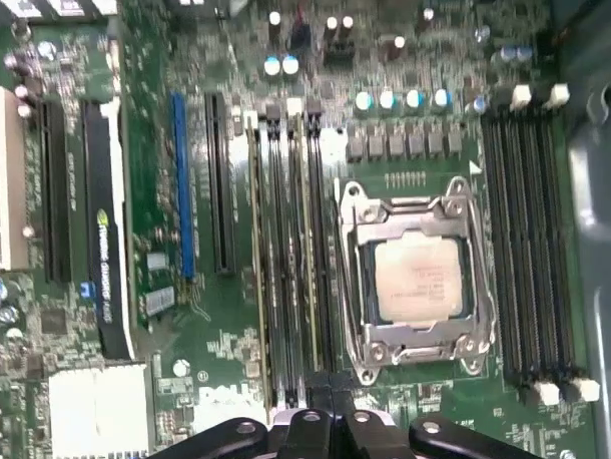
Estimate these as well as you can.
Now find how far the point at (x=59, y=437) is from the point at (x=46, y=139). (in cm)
Somewhere around 14 cm.
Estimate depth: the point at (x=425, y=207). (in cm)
It's roughly 20 cm from the lens.
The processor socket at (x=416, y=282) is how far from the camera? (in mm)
The depth is 198 mm.
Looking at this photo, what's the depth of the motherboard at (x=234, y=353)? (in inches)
About 8 in.
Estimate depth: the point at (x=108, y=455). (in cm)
It's 19 cm away.
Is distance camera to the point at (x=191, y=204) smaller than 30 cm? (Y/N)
Y
